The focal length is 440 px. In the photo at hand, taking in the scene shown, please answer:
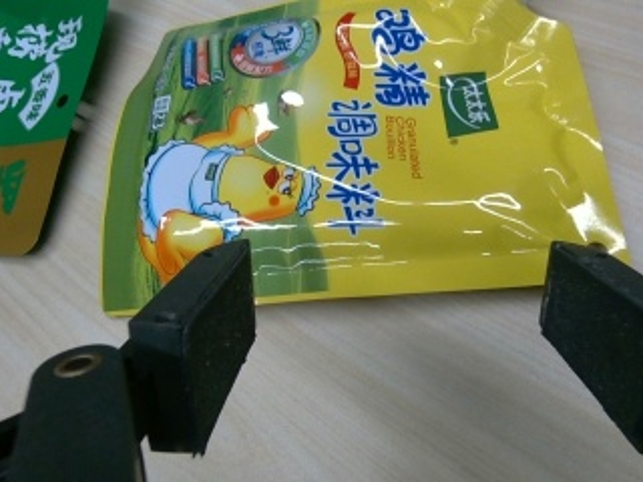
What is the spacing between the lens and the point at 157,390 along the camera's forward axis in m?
0.069

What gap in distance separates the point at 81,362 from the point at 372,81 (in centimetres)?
14.8

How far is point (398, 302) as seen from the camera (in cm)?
15.8

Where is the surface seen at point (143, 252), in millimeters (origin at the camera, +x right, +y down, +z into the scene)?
(-71, 4, 183)

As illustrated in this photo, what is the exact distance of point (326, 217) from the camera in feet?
0.522

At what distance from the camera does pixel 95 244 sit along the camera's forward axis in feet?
0.673

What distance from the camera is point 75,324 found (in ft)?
0.630

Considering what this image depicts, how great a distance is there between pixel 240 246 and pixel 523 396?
0.105m

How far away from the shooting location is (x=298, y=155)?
0.169 m

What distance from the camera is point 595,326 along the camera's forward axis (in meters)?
0.077

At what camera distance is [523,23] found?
0.172 metres

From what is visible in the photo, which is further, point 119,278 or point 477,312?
point 119,278

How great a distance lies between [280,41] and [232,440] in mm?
163

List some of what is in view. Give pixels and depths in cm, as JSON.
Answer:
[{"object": "yellow pouch", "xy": [378, 151], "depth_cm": 16.4}]

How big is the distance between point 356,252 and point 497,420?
2.86 inches

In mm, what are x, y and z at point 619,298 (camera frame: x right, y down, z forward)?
(51, 10, 70)

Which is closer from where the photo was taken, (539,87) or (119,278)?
(539,87)

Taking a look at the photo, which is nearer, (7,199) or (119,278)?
(119,278)
